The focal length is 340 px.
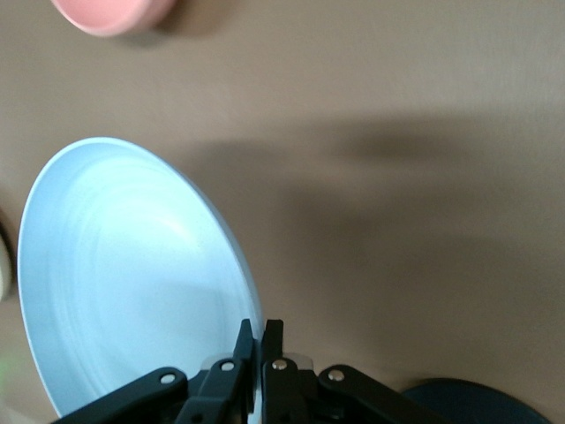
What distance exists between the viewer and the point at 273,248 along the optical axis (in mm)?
326

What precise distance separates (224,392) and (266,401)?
16 mm

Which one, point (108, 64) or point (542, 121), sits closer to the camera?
point (542, 121)

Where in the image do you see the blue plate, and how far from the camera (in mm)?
(133, 274), 209 mm

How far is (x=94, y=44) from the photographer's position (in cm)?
36.3

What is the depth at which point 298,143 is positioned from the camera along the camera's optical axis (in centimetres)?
29.1

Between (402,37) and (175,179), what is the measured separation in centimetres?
18.5

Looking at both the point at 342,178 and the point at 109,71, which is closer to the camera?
the point at 342,178

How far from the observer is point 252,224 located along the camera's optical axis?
0.330 m

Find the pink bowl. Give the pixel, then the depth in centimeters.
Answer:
[110,13], 30.2 centimeters

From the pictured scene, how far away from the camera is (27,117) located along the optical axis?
1.438 feet

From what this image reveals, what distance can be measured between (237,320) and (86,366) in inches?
4.98

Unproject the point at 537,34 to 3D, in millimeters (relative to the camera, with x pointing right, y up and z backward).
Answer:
(153, 109, -205)

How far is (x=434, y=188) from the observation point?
253 millimetres

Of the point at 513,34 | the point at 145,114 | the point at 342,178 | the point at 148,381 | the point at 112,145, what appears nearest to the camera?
the point at 148,381

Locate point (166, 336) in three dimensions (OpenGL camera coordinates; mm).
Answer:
(-73, -75, -209)

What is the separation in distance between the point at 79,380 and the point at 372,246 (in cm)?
23.4

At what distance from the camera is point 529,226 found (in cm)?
23.2

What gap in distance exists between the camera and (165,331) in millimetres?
208
